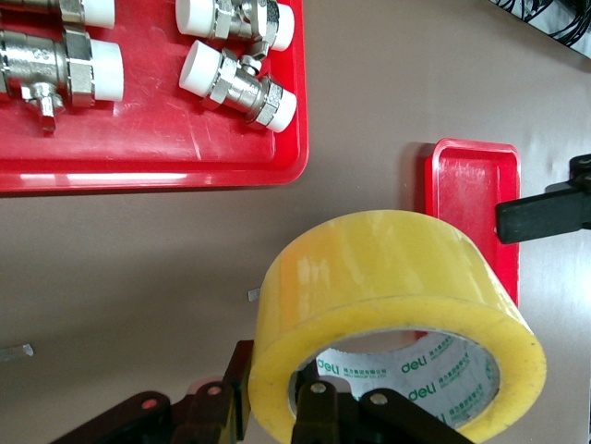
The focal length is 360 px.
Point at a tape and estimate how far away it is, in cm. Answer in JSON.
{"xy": [379, 275], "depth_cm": 11.6}
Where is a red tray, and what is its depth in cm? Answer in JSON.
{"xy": [154, 141], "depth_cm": 31.6}
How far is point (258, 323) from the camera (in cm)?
14.3
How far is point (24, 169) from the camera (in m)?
0.251
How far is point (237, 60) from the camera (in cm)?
32.3
